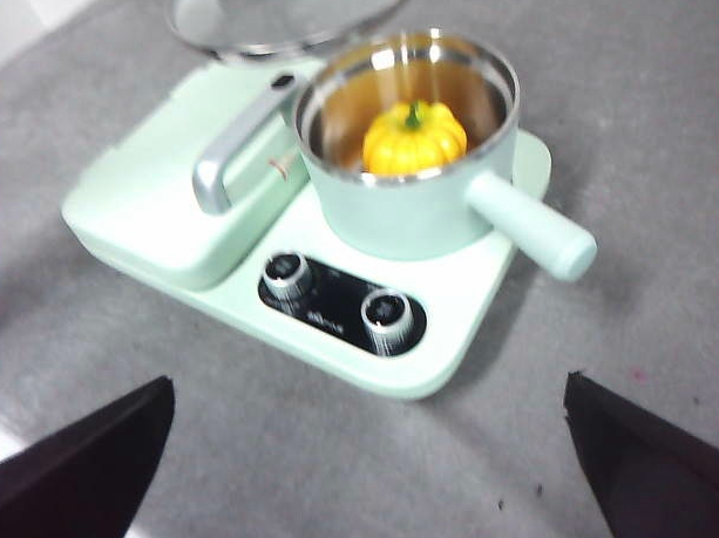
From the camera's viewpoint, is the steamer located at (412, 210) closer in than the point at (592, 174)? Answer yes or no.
Yes

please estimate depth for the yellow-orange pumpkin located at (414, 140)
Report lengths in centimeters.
38.8 centimeters

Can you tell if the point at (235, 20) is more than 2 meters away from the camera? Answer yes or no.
No

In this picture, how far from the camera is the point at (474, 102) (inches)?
15.0 inches

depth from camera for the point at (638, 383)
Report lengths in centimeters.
36.4 centimeters

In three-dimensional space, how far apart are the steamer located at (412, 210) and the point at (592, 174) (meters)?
0.231 meters

